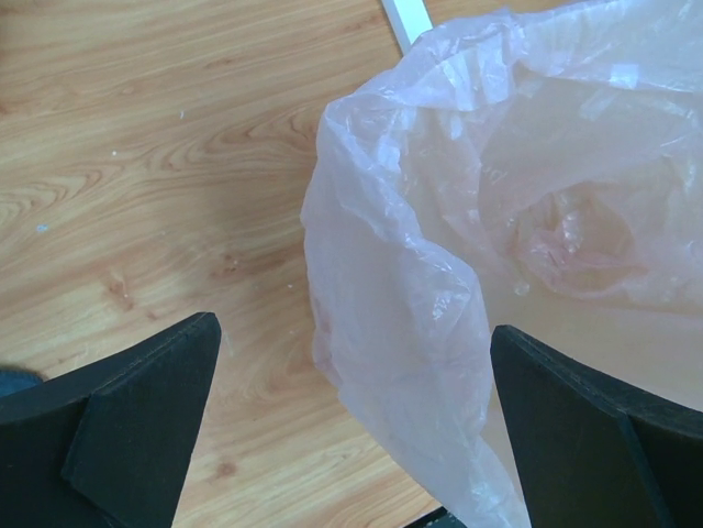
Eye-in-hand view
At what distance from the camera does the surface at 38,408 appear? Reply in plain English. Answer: 3 in.
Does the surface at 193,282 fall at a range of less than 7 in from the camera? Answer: no
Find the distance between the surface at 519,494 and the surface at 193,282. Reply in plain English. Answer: 12 in
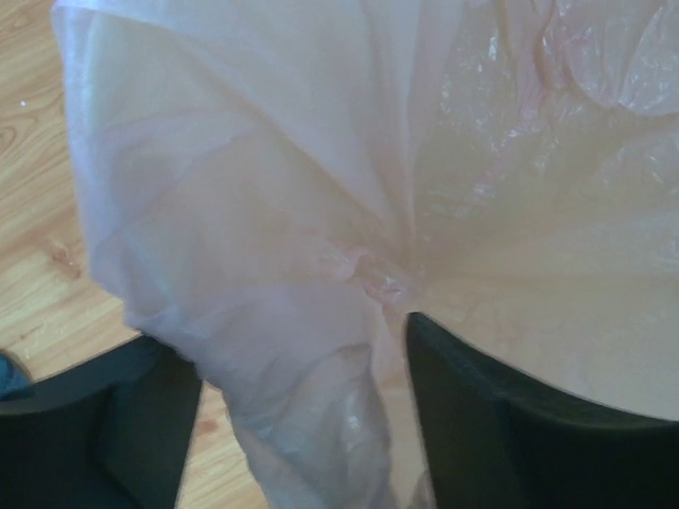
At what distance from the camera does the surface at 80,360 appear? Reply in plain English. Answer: 13 in.
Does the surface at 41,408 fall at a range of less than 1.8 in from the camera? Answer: no
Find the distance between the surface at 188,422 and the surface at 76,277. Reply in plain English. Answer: 10 in
